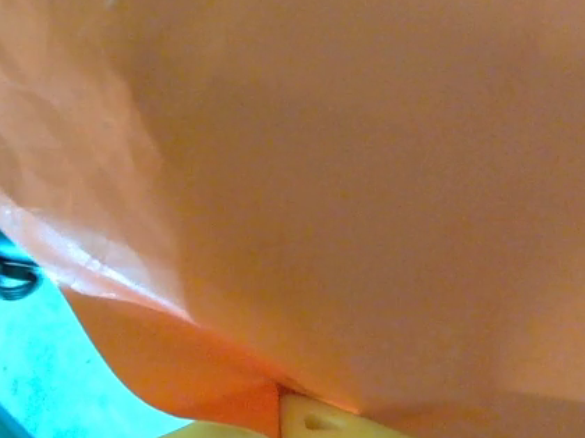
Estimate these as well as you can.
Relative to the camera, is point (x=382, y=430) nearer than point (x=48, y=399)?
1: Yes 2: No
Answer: 1
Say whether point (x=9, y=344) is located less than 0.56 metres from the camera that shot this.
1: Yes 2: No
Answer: 1
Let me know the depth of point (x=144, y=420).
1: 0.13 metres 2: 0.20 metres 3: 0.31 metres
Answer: 3
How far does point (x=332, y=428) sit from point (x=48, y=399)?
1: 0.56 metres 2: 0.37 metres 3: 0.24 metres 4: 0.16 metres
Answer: 2
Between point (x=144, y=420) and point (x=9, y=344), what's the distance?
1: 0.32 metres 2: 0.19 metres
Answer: 2
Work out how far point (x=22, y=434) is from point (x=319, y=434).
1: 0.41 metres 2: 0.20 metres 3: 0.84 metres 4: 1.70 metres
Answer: 1
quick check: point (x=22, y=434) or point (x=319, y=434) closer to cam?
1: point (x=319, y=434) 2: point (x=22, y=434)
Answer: 1
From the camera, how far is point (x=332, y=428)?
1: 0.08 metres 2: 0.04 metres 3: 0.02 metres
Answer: 1
